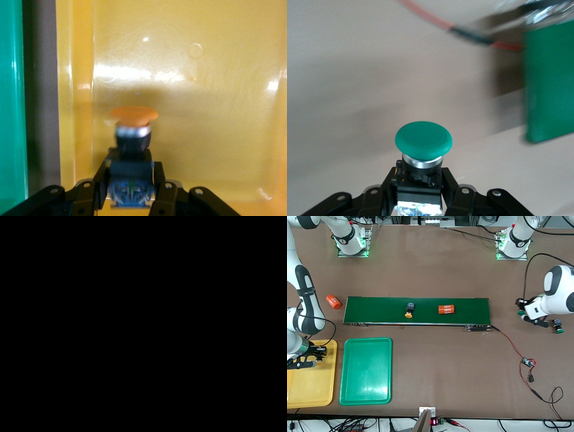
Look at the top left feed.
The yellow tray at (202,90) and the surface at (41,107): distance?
17.6 centimetres.
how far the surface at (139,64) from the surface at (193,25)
7.0 centimetres.
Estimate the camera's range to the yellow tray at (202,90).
19.0 centimetres.
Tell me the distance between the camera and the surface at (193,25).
18.0 centimetres.
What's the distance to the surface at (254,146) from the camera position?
20.0 centimetres.
